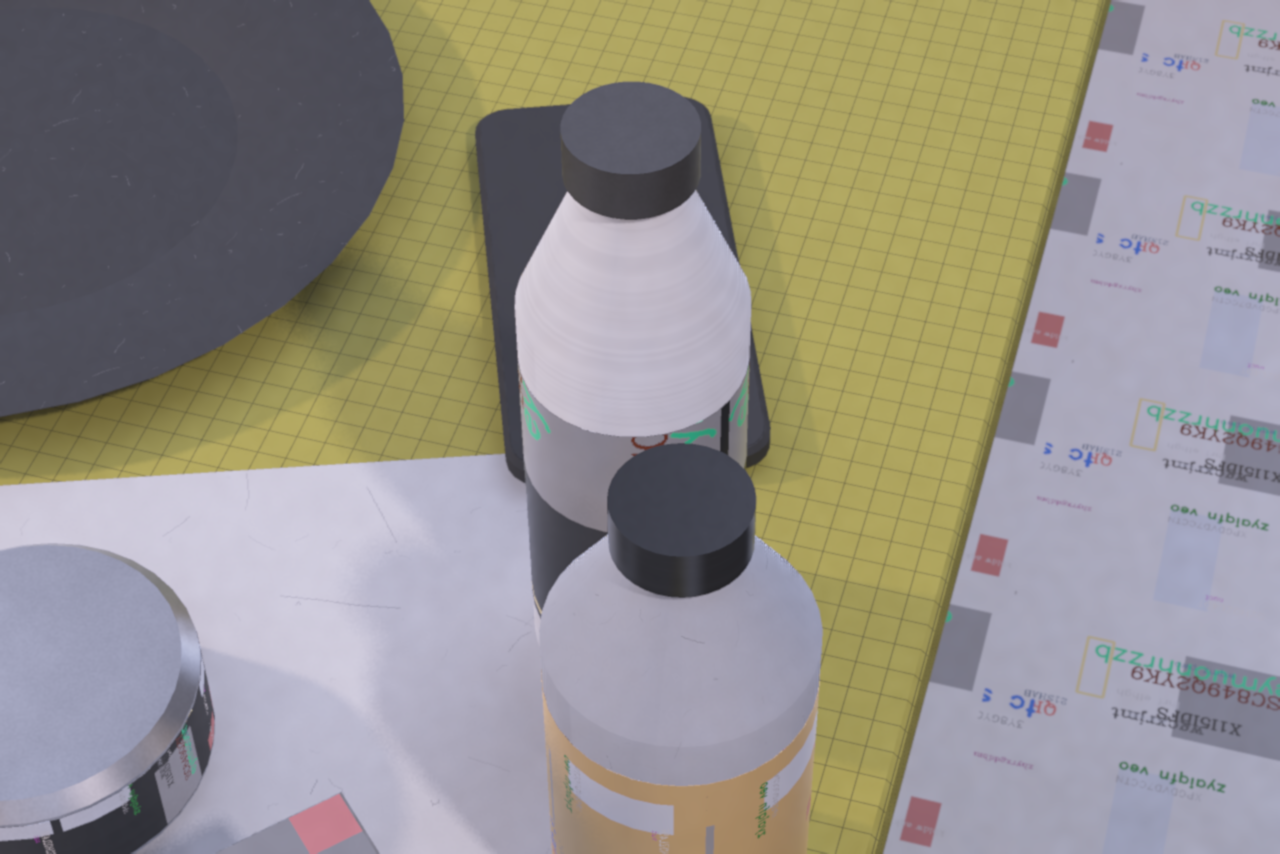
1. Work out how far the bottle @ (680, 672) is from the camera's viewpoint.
roughly 517 millimeters
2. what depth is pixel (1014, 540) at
roughly 1867 millimeters
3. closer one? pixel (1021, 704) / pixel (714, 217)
pixel (714, 217)
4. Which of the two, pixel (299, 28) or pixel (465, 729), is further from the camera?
pixel (299, 28)
